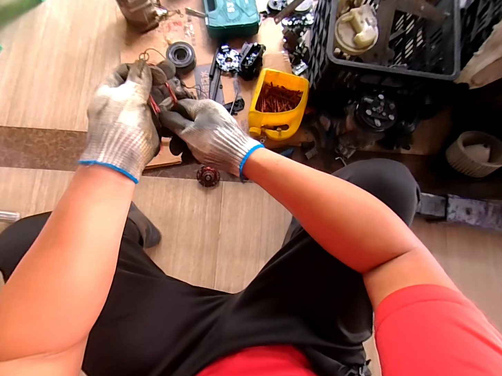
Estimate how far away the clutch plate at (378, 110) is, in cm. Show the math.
Opposite edges: (354, 113), (397, 113)
Actual size ≈ 12.3 cm
Size in pixels = 397 − 354 = 43 px
Focal length ≈ 230 px
Depth = focal length × actual size ÷ size in pixels = 230 × 12.3 ÷ 43 = 65.8 cm
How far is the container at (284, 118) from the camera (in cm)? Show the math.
Opposite edges: (287, 72), (269, 139)
Actual size ≈ 23.7 cm
Size in pixels = √((287 − 269)² + (139 − 72)²) = 69 px
Depth = focal length × actual size ÷ size in pixels = 230 × 23.7 ÷ 69 = 79.0 cm
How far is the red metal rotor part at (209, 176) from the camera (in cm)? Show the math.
Opposite edges: (196, 176), (220, 176)
Actual size ≈ 8.2 cm
Size in pixels = 220 − 196 = 24 px
Depth = focal length × actual size ÷ size in pixels = 230 × 8.2 ÷ 24 = 78.6 cm
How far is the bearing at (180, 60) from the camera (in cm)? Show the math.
Opposite edges: (180, 41), (180, 75)
Actual size ≈ 12.4 cm
Size in pixels = 75 − 41 = 34 px
Depth = focal length × actual size ÷ size in pixels = 230 × 12.4 ÷ 34 = 83.9 cm
